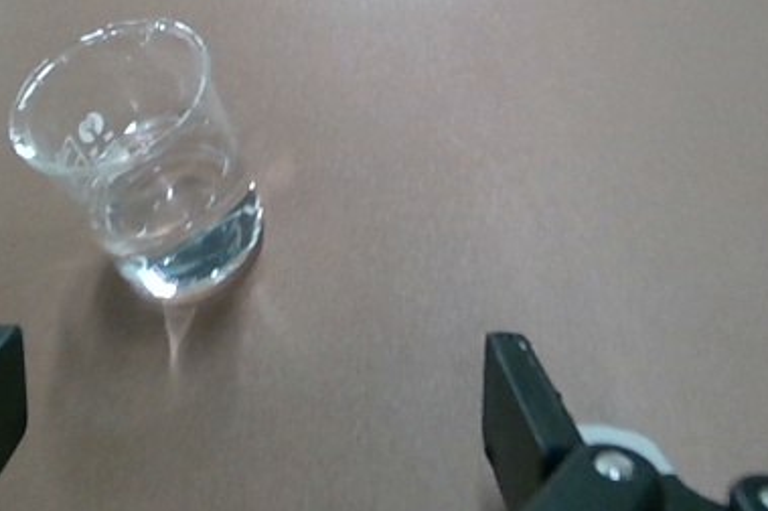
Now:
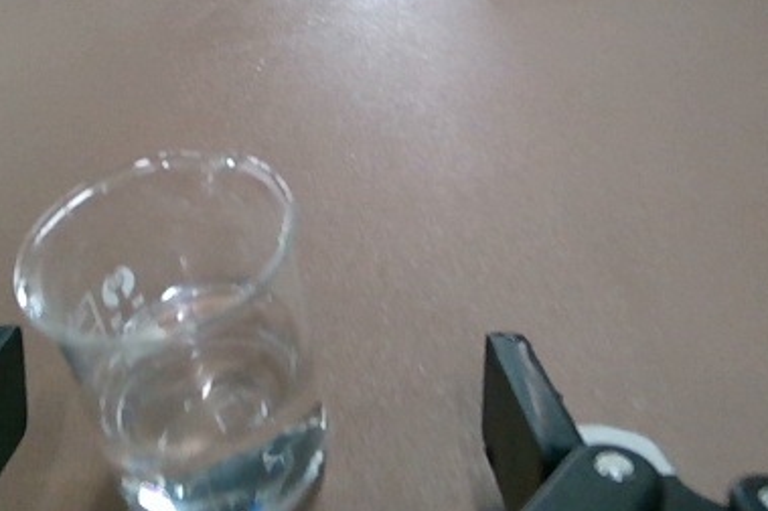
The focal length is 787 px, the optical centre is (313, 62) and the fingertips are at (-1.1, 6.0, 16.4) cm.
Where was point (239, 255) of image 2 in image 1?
[176, 93]
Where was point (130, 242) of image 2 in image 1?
[93, 94]
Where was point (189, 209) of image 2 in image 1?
[134, 64]
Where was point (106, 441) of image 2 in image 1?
[100, 235]
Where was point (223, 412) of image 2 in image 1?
[184, 205]
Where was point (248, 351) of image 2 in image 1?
[195, 161]
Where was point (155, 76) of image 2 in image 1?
out of view
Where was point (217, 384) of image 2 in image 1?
[177, 187]
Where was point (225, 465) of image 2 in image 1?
[192, 239]
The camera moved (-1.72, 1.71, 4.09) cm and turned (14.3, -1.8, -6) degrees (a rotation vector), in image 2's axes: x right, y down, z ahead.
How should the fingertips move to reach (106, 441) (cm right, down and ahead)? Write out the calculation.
Match in image 1: (100, 235)
Lens distortion: small
With the camera's turn undone = (100, 235) rotated by (-14.3, 1.8, 6) degrees = (80, 430)
Disparity in x = 80 − 106 = -26 px
Pixels from centre = 80 − 313 = -233 px
Depth = (focal length × move right − pixels from centre × move ahead) / disparity = (787 × (-1.72) − (-233) × 4.09) / (-26) = (-1353.64 − (-952.97)) / (-26) = -400.67 / (-26) = 15.4 cm
Right of the camera = (x − centre x) × depth / focal length = (106 − 313) × 15.4 / 787 = -4.1 cm
Down from the camera = (y − centre y) × depth / focal length = (441 − 62) × 15.4 / 787 = 7.4 cm
From the fingertips = (right, down, depth) − fingertips = (-4.1, 7.4, 15.4) − (-1.1, 6.0, 16.4) = (-3.0, 1.4, -1.0) cm
Is that point where the fingertips would close? maybe
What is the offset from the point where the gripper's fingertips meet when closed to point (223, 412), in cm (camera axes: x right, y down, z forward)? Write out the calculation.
Match in image 1: (184, 205)
Lens distortion: small
With the camera's turn undone = (184, 205) rotated by (-14.3, 1.8, 6) degrees = (174, 406)
Disparity in x = 174 − 223 = -49 px
Pixels from centre = 174 − 313 = -139 px
Depth = (focal length × move right − pixels from centre × move ahead) / disparity = (787 × (-1.72) − (-139) × 4.09) / (-49) = (-1353.64 − (-568.51)) / (-49) = -785.13 / (-49) = 16.0 cm
Right of the camera = (x − centre x) × depth / focal length = (223 − 313) × 16.0 / 787 = -1.8 cm
Down from the camera = (y − centre y) × depth / focal length = (412 − 62) × 16.0 / 787 = 7.1 cm
From the fingertips = (right, down, depth) − fingertips = (-1.8, 7.1, 16.0) − (-1.1, 6.0, 16.4) = (-0.7, 1.1, -0.4) cm
Is that point where the fingertips would close? maybe
